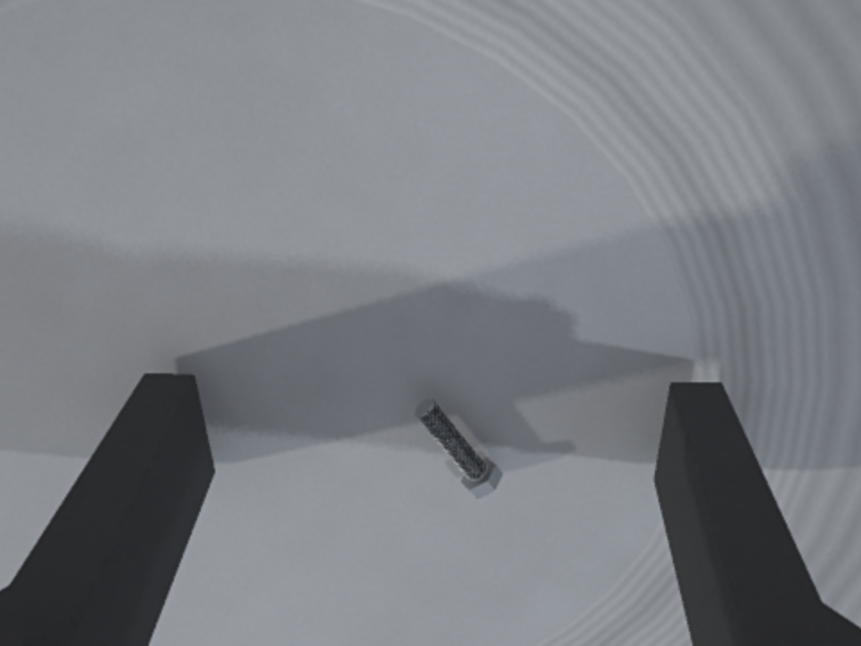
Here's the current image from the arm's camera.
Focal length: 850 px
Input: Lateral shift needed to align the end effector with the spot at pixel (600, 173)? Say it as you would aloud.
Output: one inch right
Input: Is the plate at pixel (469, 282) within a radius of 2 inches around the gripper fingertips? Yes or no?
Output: yes
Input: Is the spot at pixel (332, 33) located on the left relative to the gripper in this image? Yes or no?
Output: yes
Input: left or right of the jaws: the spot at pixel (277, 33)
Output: left
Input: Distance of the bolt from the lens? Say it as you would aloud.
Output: six inches
